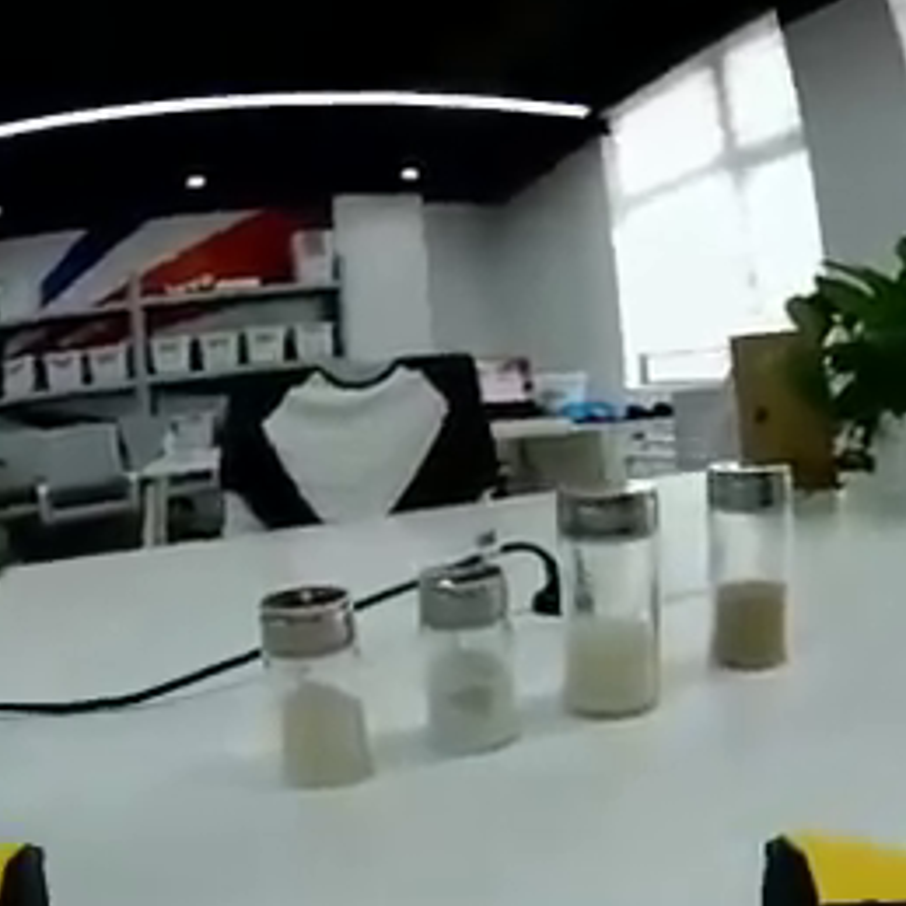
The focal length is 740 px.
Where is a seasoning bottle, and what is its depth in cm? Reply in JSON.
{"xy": [610, 526], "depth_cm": 35.9}
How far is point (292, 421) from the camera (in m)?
1.26
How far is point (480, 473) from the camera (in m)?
1.20
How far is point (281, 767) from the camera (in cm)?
35.7
